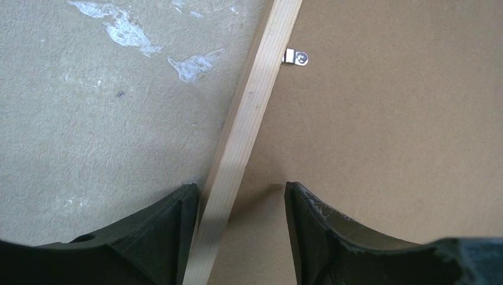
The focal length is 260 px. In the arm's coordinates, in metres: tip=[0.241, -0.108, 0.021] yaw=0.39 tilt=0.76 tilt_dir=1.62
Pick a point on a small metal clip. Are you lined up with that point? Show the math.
Small metal clip: pixel (296, 57)
Where the gripper would land, going straight down: (241, 188)
Gap right in the picture ≈ 0.037 m
Gap up in the picture ≈ 0.077 m
Picture right, in the arm's axes = (cos(yaw), sin(yaw)) = (cos(0.39), sin(0.39)) = (0.925, 0.380)
Picture up, in the arm's axes = (-sin(yaw), cos(yaw)) = (-0.380, 0.925)
Move = gap right * picture right + gap up * picture up = 0.037 * (0.925, 0.380) + 0.077 * (-0.380, 0.925) = (0.005, 0.085) m
New position = tip + move = (0.241, -0.108) + (0.005, 0.085) = (0.246, -0.023) m
Length of the move = sqrt(0.005^2 + 0.085^2) = 0.085 m
Lined up (within 0.02 m)? 0.085 >= 0.02, so no
